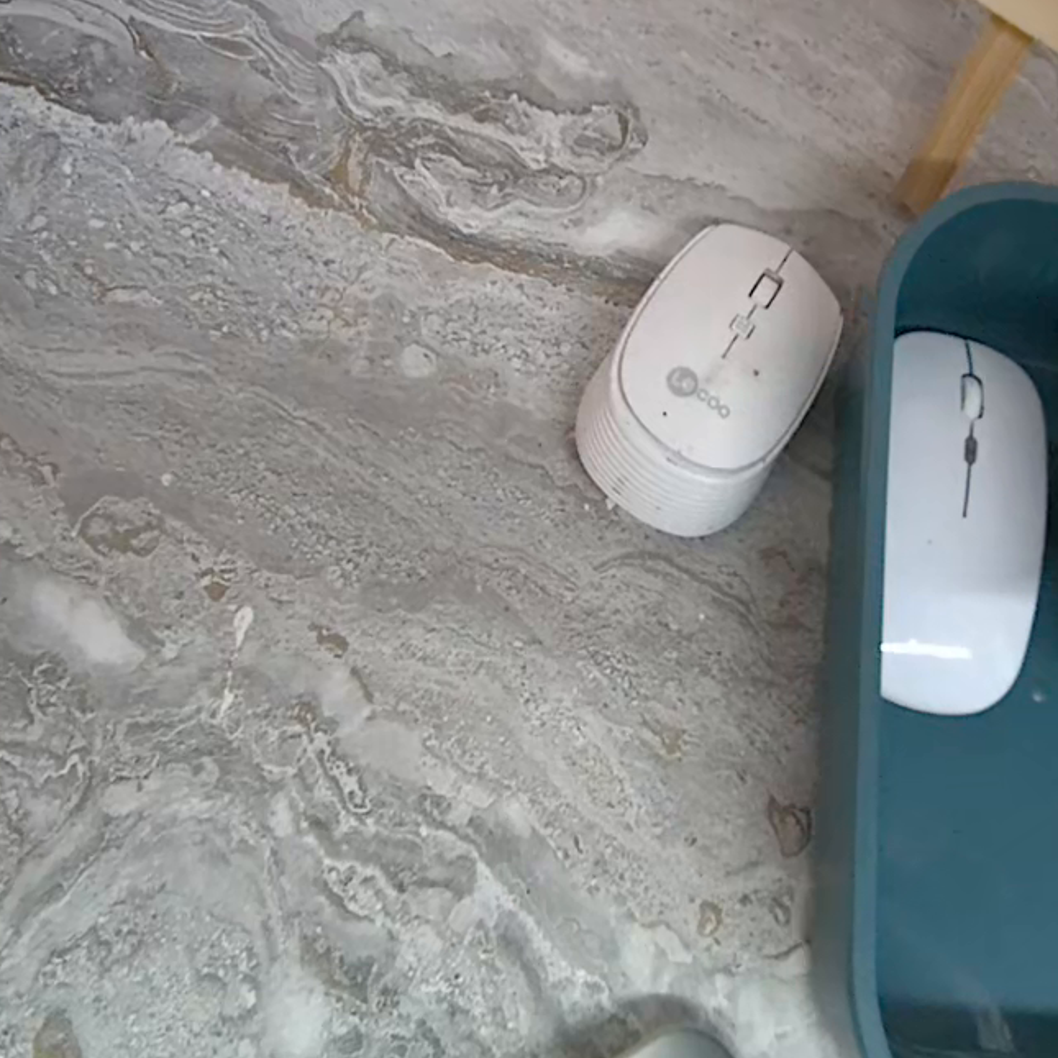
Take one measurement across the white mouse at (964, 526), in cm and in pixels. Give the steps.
Physical size ≈ 10.2 cm
Edge pixels: (957, 715), (972, 341)
Size in the image = sqrt((972 - 957)^2 + (715 - 341)^2) = 374 px
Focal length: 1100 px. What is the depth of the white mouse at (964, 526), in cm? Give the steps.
Distance from the camera = focal length * physical size / size in the image = 1100 * 10.2 / 374 = 30.0 cm
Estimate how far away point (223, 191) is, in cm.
32.7
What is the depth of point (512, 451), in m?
0.324
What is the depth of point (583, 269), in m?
0.343
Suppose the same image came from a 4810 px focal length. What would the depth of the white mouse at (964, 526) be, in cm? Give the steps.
Distance from the camera = focal length * physical size / size in the image = 4810 * 10.2 / 374 = 131.2 cm
